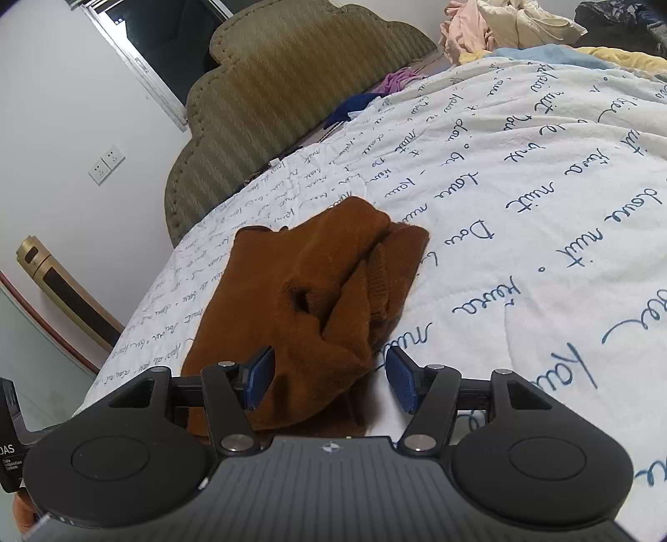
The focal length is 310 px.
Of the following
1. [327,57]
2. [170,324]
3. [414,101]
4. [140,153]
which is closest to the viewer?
[170,324]

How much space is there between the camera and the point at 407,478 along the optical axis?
0.046 meters

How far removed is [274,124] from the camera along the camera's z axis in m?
1.323

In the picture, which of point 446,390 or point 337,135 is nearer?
point 446,390

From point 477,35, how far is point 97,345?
1.927m

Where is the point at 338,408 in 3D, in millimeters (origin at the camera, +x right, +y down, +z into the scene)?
(5, 64, 145)

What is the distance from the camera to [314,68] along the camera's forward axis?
134.1 centimetres

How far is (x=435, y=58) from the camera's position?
1.341m

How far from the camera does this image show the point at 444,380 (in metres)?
0.085

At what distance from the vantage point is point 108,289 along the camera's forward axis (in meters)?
1.134

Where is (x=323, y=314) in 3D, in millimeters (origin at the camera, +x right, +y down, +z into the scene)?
(-3, 22, 187)

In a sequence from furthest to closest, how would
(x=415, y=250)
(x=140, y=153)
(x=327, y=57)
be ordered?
(x=327, y=57), (x=140, y=153), (x=415, y=250)

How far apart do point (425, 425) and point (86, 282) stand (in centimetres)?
149.7

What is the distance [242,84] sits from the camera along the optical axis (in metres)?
1.196

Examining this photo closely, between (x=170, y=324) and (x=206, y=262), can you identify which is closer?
(x=170, y=324)

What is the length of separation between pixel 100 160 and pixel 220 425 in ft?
4.823

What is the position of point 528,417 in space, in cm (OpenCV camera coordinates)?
(4.7, 3.3, 5.7)

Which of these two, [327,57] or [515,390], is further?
[327,57]

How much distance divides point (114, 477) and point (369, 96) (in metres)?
1.268

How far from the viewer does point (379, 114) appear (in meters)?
0.581

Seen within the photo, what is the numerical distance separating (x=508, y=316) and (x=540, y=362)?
0.035m

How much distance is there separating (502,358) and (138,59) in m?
1.692

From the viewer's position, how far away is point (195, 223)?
1250 mm
